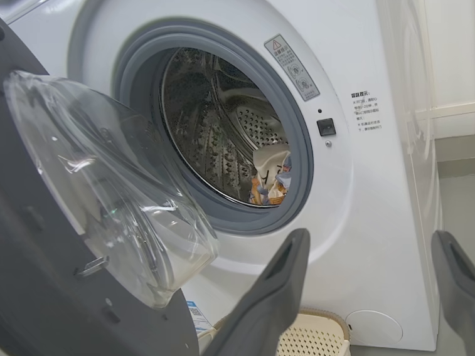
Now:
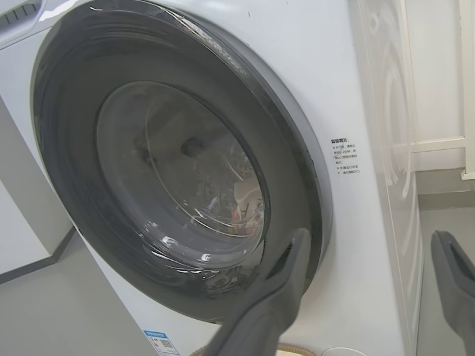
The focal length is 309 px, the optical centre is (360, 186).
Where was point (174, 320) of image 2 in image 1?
[201, 289]
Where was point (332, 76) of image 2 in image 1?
[349, 23]
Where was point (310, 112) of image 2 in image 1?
[327, 65]
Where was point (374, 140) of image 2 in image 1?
[395, 93]
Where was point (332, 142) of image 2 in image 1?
[353, 96]
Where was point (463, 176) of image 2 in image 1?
out of view
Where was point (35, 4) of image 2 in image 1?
out of view
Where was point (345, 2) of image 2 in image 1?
out of view
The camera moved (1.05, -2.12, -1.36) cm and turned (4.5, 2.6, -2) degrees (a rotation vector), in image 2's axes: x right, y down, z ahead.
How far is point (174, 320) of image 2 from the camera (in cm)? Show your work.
In image 1: (201, 289)
Lens distortion: small
Without the rotation = (201, 289) rotated by (-4.5, -2.6, 2) degrees = (174, 314)
Shift in y = 314 - 320 = -6 px, too small to triangulate
Estimated depth ~ 58.5 cm
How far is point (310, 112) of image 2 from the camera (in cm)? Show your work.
In image 1: (327, 65)
Lens distortion: small
Without the rotation = (327, 65) rotated by (-4.5, -2.6, 2) degrees = (318, 90)
Shift in y = 90 - 112 = -22 px
Pixels from centre = 90 - 186 = -96 px
Depth = (focal length * move down - pixels from centre * move ahead) / shift = (309 * (-2.12) - (-96) * (-1.36)) / (-22) = (-655.08 - 130.56) / (-22) = -785.64 / (-22) = 35.7 cm
